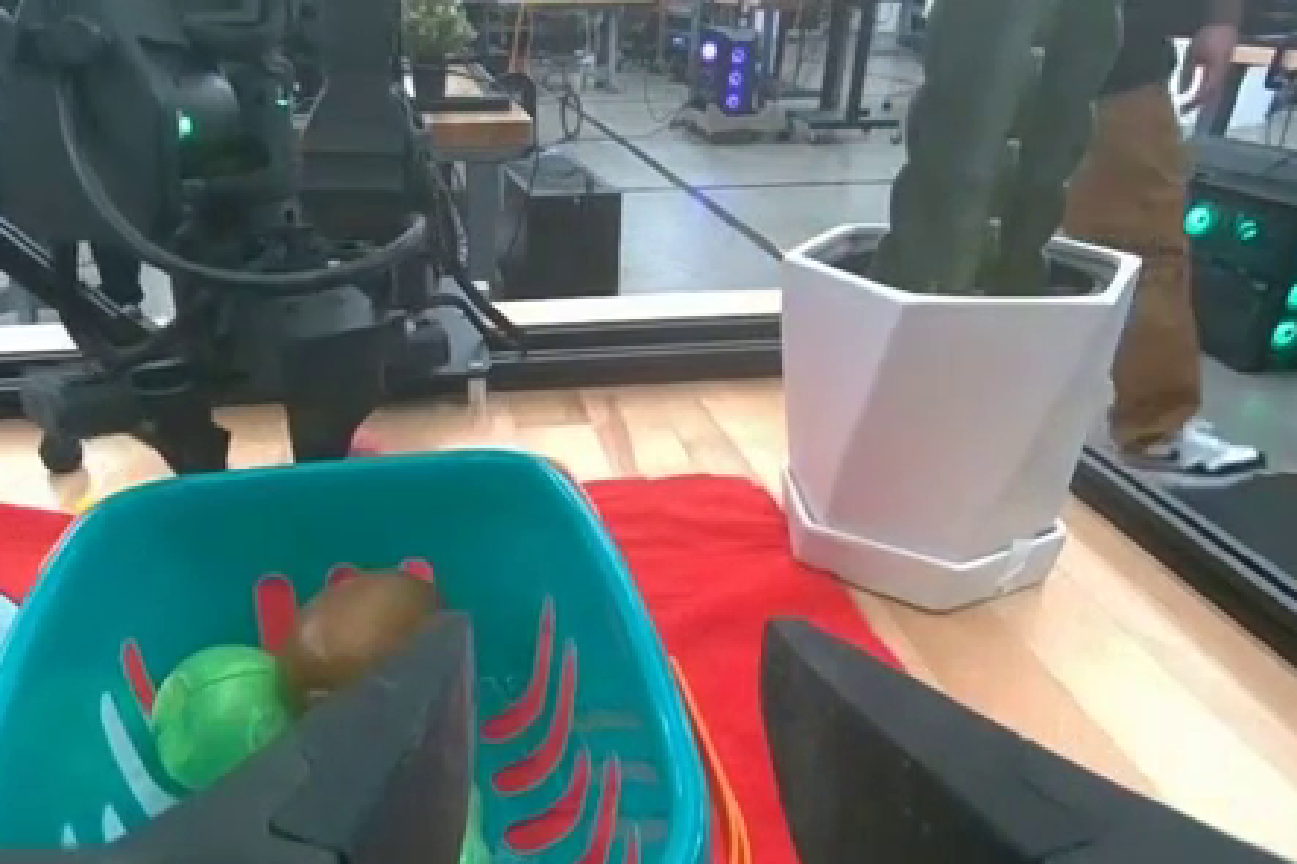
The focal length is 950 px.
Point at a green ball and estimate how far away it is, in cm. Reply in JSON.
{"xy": [218, 716], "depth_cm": 30.2}
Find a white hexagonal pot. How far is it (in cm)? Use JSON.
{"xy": [947, 385], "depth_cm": 37.0}
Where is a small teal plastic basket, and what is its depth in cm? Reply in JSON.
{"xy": [191, 560], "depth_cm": 34.2}
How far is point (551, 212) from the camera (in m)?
2.541
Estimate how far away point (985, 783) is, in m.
0.071
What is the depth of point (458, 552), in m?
0.363
